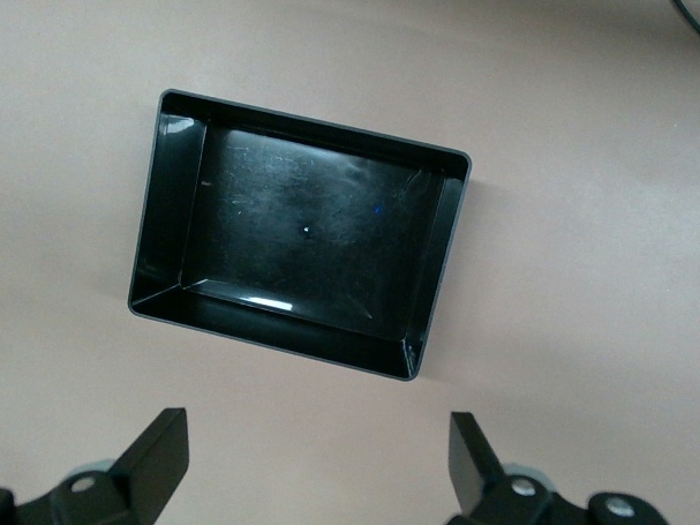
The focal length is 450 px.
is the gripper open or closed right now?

open, jaws apart

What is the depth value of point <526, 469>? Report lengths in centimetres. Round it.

Its depth is about 57 cm.

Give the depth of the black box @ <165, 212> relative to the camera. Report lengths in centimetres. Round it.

It's roughly 50 cm from the lens.

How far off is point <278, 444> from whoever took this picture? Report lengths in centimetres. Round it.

About 59 cm from the camera.

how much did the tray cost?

Can't tell the tray's price from a photo.

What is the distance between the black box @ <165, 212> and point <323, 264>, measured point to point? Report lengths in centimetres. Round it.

19 cm

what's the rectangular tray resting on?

a plain, light beige surface

